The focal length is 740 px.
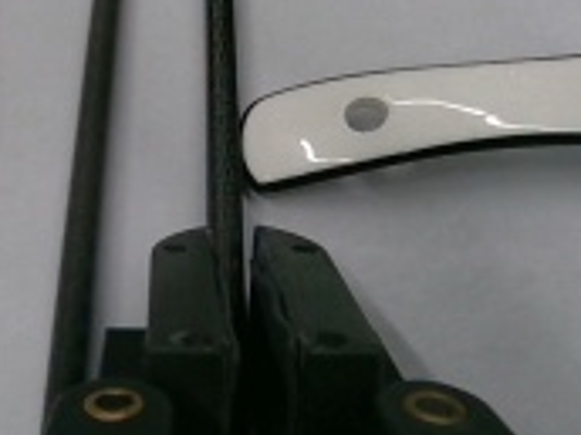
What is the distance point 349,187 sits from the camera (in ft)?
0.40

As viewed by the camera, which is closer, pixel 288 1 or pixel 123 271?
pixel 123 271

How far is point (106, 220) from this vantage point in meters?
0.12

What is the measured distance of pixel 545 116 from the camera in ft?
0.37

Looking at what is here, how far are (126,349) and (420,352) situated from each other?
1.81 inches

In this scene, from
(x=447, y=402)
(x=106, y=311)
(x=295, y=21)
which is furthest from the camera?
(x=295, y=21)

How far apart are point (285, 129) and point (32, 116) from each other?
0.04 meters

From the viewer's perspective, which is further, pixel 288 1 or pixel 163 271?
pixel 288 1

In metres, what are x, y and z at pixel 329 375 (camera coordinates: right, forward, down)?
(0.003, 0.071, 0.015)

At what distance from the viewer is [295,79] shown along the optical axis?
0.13 meters

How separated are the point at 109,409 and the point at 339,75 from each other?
79mm

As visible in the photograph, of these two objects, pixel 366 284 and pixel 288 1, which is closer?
pixel 366 284

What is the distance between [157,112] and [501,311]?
2.47 inches

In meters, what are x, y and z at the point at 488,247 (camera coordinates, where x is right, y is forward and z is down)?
(0.029, 0.119, 0.005)

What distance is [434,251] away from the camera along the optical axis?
0.12m

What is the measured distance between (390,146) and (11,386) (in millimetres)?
66

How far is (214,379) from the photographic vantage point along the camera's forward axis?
7.1 centimetres

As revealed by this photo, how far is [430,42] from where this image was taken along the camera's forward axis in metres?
0.13

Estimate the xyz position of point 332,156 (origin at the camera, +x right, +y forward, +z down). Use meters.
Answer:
(0.006, 0.114, -0.009)

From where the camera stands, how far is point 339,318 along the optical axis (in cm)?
7.7

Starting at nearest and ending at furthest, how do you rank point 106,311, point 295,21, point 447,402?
point 447,402 < point 106,311 < point 295,21

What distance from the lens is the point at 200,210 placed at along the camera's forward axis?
4.61 inches

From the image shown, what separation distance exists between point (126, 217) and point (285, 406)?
0.05 meters
